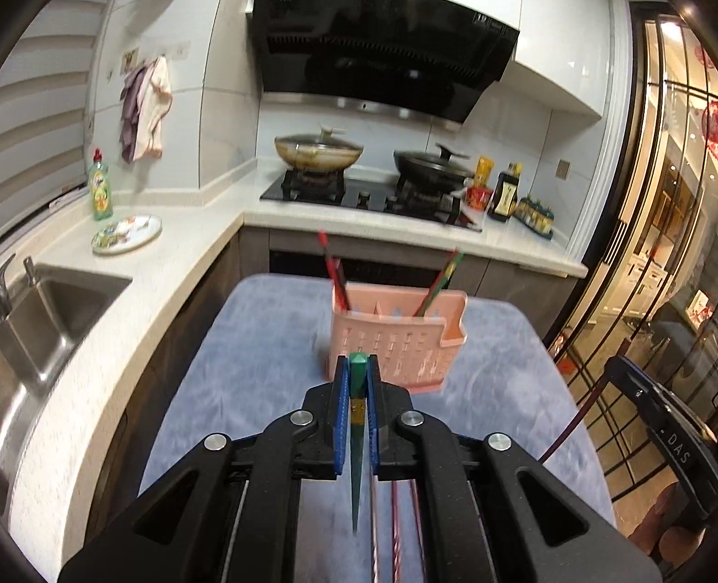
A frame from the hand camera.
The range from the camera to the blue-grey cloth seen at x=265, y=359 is 41.8 centimetres.
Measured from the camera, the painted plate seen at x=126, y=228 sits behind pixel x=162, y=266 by 7.0 centimetres.
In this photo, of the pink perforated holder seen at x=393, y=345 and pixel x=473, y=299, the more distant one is pixel x=473, y=299.
